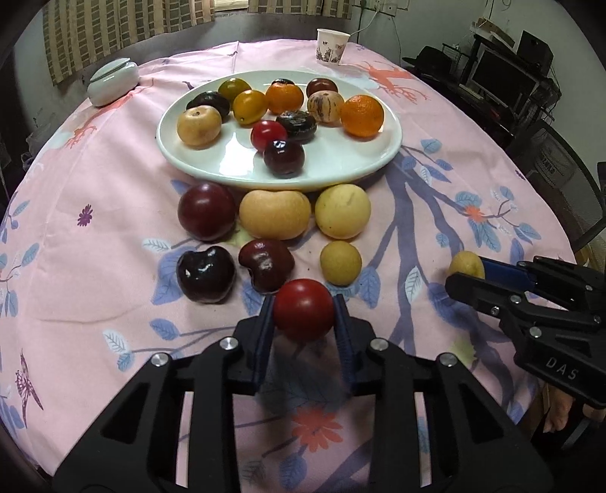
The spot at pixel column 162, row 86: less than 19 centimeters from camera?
no
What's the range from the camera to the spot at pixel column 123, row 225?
15.7 centimeters
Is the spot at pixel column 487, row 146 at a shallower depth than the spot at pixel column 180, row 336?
no
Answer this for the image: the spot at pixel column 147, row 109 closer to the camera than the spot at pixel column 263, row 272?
no
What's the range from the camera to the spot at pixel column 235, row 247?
15.3 centimeters
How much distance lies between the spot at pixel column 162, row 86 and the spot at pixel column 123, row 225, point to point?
35.7 centimeters
